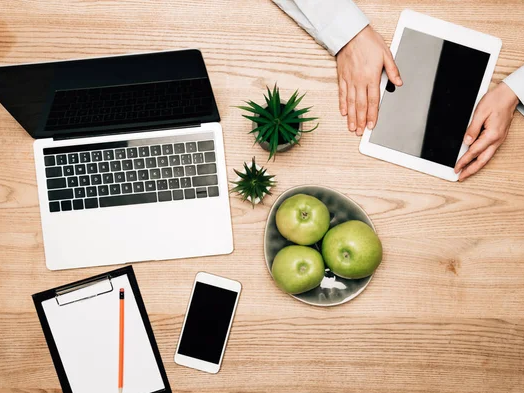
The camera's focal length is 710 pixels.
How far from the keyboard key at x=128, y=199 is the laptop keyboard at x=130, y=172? About 4 cm.
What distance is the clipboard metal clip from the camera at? About 114 cm.
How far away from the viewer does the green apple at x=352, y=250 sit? About 107 cm.
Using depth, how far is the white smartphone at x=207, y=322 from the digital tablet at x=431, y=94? About 52 cm.
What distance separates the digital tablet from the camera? About 115 cm.
